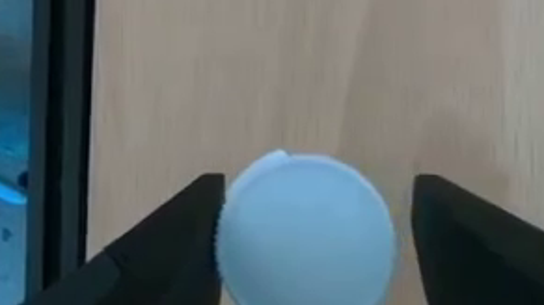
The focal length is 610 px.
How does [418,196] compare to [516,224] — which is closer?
[516,224]

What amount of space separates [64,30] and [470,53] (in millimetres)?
119

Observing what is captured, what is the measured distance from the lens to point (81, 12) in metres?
0.179

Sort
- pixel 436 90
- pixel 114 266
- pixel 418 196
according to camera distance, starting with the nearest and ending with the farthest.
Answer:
1. pixel 114 266
2. pixel 418 196
3. pixel 436 90

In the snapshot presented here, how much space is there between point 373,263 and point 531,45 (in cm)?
7.9

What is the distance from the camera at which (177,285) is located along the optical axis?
72 mm

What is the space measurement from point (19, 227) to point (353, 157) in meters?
1.077

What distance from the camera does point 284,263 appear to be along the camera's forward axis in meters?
0.089

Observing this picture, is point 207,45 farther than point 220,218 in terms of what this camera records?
Yes

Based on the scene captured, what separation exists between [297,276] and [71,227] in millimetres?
106

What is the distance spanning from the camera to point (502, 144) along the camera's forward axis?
14.0 cm

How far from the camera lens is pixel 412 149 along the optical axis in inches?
5.63

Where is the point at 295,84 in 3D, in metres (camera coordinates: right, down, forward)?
(0.006, -0.017, 0.147)

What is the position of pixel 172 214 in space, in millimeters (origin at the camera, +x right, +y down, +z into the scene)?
(-14, 8, 85)

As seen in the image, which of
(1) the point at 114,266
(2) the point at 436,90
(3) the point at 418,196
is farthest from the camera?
(2) the point at 436,90

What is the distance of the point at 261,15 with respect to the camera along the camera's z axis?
14.8cm

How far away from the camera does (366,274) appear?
0.089 meters

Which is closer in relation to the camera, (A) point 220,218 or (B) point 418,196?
(A) point 220,218

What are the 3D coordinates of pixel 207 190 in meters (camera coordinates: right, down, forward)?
(-0.010, 0.006, 0.095)

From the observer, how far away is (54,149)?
7.23 inches

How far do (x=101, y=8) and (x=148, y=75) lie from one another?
0.073 feet

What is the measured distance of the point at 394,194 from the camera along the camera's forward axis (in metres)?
0.144

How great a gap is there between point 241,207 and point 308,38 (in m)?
0.068
